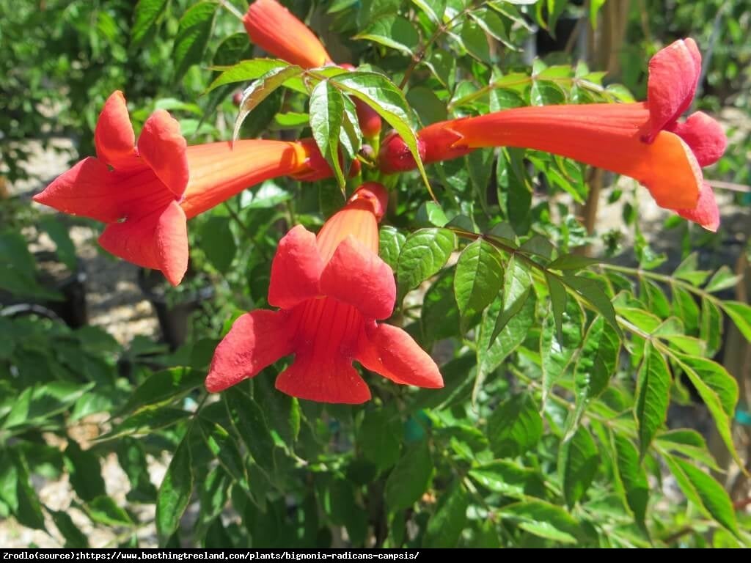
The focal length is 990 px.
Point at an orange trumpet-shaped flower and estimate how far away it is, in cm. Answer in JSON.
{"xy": [604, 135], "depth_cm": 23.6}
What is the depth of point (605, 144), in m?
0.236
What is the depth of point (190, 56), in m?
0.292
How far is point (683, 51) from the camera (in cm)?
22.6
